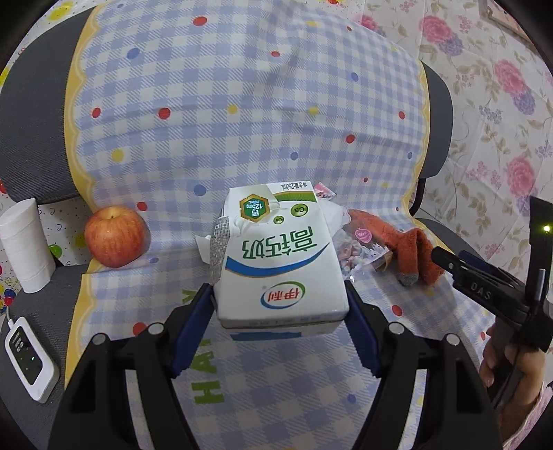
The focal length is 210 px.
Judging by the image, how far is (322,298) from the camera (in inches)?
3.79

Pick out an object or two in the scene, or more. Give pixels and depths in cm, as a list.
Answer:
- apple (115, 236): 18.3 cm
- checked blanket (241, 104): 19.3 cm

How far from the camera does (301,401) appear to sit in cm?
12.0

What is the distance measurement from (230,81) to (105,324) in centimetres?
27.4

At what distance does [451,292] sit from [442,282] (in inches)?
0.91

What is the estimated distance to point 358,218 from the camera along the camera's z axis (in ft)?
0.912

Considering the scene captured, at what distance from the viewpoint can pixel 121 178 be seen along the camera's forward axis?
192 millimetres

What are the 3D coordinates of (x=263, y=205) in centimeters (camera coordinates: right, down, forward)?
(-0.9, -2.0, 14.9)

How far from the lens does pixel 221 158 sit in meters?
0.220

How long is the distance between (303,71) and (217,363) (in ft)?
1.048

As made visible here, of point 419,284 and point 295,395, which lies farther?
point 419,284

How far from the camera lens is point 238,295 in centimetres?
10.1

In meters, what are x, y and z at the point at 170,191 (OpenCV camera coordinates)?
(-0.125, -0.050, 0.227)

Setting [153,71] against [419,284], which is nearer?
[153,71]

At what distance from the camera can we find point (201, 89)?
16.8cm

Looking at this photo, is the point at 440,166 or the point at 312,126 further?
the point at 440,166

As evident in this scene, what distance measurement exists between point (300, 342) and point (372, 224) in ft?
0.602

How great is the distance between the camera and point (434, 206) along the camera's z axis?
0.507m
